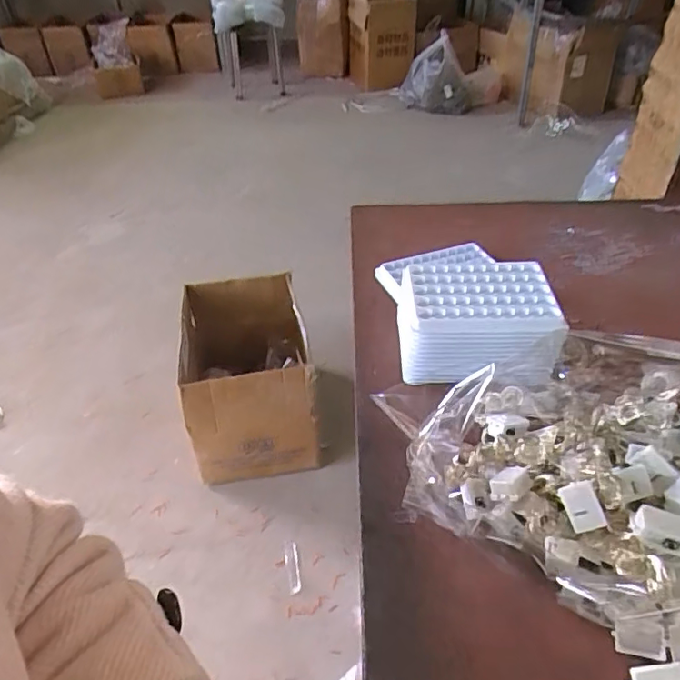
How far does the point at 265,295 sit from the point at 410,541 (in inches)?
42.88

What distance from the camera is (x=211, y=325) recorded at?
147.7 centimetres

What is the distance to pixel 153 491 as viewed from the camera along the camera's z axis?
1.29 meters

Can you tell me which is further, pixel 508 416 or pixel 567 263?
pixel 567 263

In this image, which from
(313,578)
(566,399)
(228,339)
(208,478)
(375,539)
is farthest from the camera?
(228,339)

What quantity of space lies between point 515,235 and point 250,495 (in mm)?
812

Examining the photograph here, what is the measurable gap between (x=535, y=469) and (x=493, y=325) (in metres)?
0.13

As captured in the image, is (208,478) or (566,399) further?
(208,478)

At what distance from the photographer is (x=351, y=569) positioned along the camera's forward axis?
112.1 centimetres

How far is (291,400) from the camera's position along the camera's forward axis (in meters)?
1.16

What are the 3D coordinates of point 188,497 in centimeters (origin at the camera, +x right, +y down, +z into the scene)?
(-34.0, 35.4, 125.3)

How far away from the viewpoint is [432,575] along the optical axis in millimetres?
361

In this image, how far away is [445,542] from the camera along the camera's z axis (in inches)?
14.86

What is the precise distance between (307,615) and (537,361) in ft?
2.71

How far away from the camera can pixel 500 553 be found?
374mm

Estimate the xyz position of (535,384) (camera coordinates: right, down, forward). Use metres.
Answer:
(0.155, 0.035, 0.440)

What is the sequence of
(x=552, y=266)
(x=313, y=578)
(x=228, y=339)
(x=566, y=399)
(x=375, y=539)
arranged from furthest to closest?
(x=228, y=339) → (x=313, y=578) → (x=552, y=266) → (x=566, y=399) → (x=375, y=539)

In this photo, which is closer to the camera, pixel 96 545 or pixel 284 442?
pixel 96 545

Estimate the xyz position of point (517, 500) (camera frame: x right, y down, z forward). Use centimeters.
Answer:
(11.7, 10.6, 36.9)

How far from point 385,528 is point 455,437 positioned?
0.08 metres

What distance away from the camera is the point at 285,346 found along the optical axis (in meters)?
1.22

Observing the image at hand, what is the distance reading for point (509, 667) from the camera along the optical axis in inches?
12.76

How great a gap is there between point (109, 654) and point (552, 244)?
62.6cm
